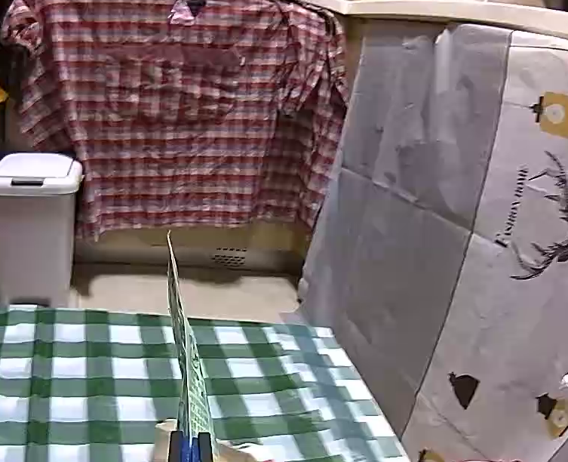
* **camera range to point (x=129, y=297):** 112 cm
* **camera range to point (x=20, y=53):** 86 cm
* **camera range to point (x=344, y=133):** 116 cm
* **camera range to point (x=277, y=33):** 108 cm
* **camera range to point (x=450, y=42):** 78 cm
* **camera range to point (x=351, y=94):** 114 cm
